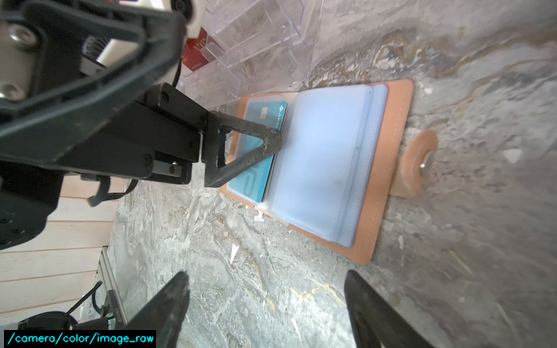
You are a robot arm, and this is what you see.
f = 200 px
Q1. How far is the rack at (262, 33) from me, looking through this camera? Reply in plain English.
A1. Seen from the camera, the rack at (262, 33) lies at a depth of 0.231 meters.

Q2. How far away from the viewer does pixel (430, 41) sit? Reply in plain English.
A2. Seen from the camera, pixel (430, 41) lies at a depth of 0.115 meters.

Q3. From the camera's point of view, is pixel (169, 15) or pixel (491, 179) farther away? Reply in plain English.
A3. Of pixel (491, 179) and pixel (169, 15), the one sitting further away is pixel (491, 179).

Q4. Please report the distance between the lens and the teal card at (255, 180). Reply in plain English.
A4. The teal card at (255, 180) is at a depth of 0.182 meters.

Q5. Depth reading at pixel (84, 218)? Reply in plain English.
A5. Pixel (84, 218) is at a depth of 0.571 meters.

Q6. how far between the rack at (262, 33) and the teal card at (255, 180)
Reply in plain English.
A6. The segment joining the rack at (262, 33) and the teal card at (255, 180) has a length of 0.168 meters.

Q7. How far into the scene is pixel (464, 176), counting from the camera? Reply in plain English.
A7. Along the camera's viewing axis, pixel (464, 176) is 0.096 meters out.

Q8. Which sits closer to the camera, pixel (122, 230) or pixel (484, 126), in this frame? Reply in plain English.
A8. Of pixel (484, 126) and pixel (122, 230), the one nearer the lens is pixel (484, 126).

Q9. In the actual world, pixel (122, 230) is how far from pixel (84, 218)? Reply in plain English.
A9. Straight-line distance, pixel (122, 230) to pixel (84, 218): 0.188 meters.

